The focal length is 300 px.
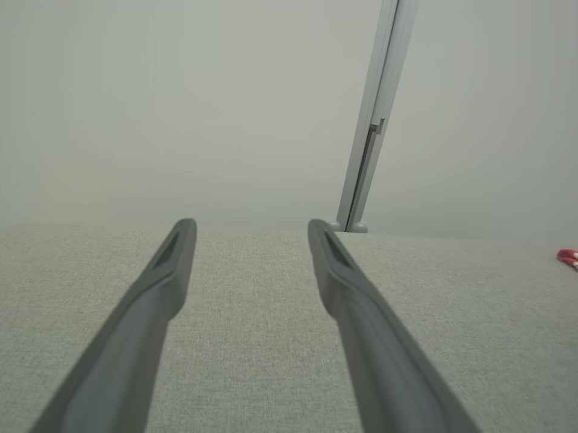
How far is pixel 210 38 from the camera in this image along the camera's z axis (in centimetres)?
57.8

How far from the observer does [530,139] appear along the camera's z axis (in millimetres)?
735

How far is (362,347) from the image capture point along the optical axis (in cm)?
6.5

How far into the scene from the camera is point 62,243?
14.10 inches

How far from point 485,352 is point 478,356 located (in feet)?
0.04

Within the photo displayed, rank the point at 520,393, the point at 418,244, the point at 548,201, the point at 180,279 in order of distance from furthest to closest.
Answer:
the point at 548,201 → the point at 418,244 → the point at 520,393 → the point at 180,279

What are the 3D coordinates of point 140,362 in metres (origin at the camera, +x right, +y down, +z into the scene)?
(-0.032, 0.032, 0.061)

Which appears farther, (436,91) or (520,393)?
(436,91)

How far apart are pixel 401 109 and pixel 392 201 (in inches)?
9.03

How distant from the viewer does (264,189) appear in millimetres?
738

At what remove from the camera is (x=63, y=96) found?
598 mm

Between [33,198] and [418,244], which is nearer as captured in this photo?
[418,244]

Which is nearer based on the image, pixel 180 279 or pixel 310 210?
pixel 180 279

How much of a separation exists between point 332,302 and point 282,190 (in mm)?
668

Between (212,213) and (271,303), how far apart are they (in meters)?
0.51

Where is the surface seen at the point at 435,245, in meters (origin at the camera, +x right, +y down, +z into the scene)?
(0.220, 0.043, 0.469)

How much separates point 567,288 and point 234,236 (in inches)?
17.06

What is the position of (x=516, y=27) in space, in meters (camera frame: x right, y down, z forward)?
(0.473, -0.394, 0.619)

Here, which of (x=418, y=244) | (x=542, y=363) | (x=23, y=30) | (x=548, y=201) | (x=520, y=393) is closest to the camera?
(x=520, y=393)

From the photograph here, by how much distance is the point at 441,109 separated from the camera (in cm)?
68.6

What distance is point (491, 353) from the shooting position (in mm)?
274

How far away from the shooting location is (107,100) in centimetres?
61.1

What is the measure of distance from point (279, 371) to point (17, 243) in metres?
0.38
